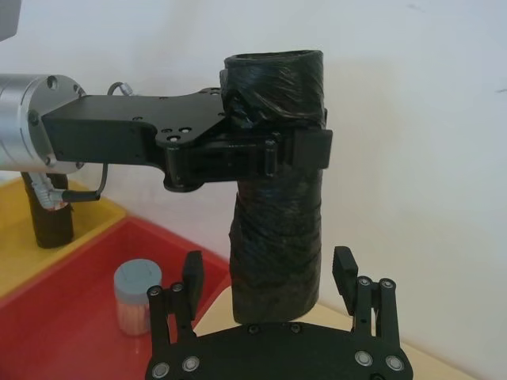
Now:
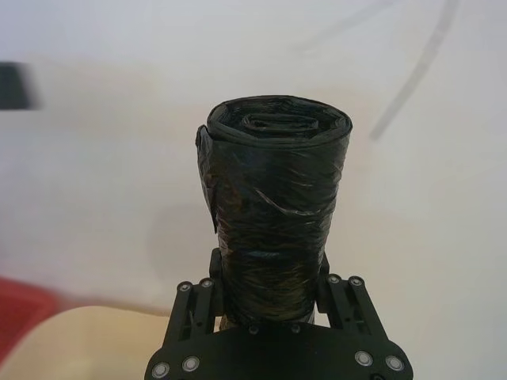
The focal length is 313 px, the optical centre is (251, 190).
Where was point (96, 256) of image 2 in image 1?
hidden
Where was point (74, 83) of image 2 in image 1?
hidden
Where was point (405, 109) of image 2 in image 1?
out of view
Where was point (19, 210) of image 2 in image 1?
[228, 198]
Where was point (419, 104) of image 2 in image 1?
out of view
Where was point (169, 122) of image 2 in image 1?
[368, 142]
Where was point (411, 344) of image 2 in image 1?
out of view
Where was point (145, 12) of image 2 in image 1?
[371, 59]
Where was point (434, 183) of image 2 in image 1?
out of view
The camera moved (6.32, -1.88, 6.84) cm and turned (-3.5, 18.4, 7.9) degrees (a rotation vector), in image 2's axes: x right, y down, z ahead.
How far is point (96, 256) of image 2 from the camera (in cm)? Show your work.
In image 1: hidden, so can't triangulate
Estimated depth ≈ 29.5 cm
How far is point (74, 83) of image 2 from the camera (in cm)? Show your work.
In image 1: hidden, so can't triangulate
Estimated depth ≈ 21.3 cm
